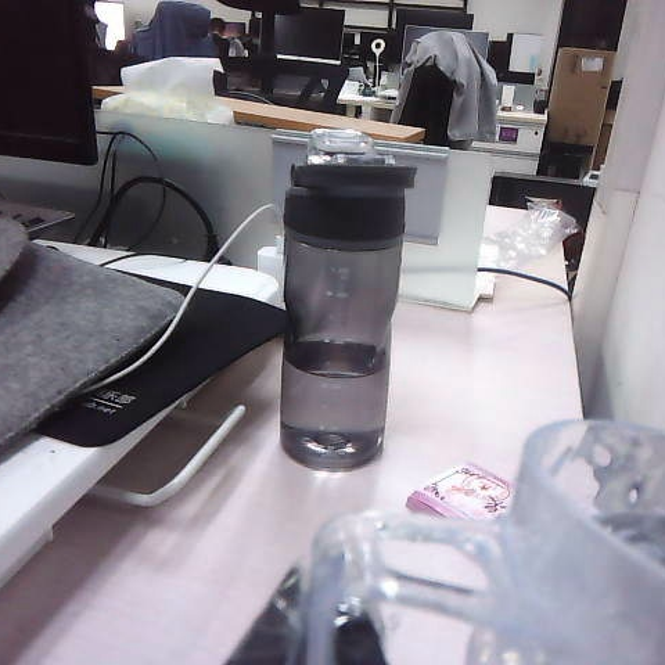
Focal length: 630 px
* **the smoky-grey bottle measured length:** 7.6 inches
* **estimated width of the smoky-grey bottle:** 2.5 inches
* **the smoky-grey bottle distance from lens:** 14.3 inches
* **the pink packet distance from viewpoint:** 15.0 inches
